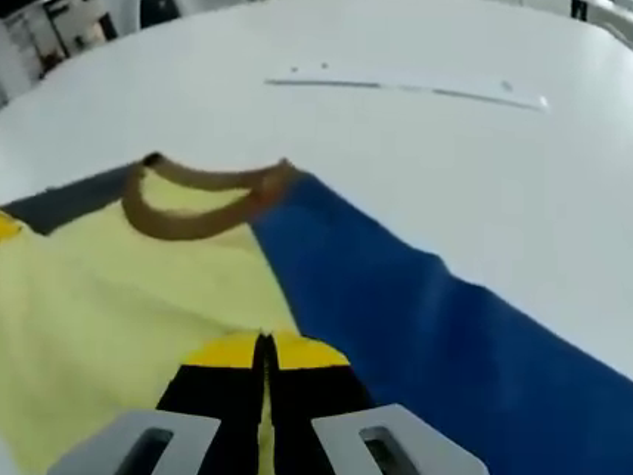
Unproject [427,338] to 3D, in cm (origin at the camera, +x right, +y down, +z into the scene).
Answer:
(4.7, 4.3, 12.2)

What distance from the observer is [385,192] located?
0.181 metres

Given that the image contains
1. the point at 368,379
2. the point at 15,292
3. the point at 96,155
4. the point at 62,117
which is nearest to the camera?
the point at 368,379

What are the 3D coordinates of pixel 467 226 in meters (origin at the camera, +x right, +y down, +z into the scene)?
(0.083, -0.004, 0.158)

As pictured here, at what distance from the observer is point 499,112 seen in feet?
0.721

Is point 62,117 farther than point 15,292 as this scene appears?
Yes

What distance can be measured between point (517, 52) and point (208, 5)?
2799mm

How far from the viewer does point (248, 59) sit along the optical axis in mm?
367

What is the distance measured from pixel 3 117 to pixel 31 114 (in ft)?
1.616

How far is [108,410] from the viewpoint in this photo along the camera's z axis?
0.351ft

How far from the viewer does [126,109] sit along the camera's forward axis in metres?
0.335

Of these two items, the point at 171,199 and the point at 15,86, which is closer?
the point at 171,199

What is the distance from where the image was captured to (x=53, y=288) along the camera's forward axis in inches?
5.79

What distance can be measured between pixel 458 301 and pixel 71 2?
6597mm

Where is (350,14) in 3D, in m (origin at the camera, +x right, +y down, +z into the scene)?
(0.080, -0.407, 0.472)

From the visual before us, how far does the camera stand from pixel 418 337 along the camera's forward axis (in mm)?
123

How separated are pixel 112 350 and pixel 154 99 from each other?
1.103ft

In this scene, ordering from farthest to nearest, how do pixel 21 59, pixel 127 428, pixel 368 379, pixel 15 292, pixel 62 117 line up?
pixel 21 59 > pixel 62 117 > pixel 15 292 > pixel 368 379 > pixel 127 428

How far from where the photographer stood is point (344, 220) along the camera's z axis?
16.6cm

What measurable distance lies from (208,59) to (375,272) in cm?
42.8

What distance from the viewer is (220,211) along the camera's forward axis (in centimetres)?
18.3

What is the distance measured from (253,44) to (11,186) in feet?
1.406

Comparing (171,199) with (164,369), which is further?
(171,199)
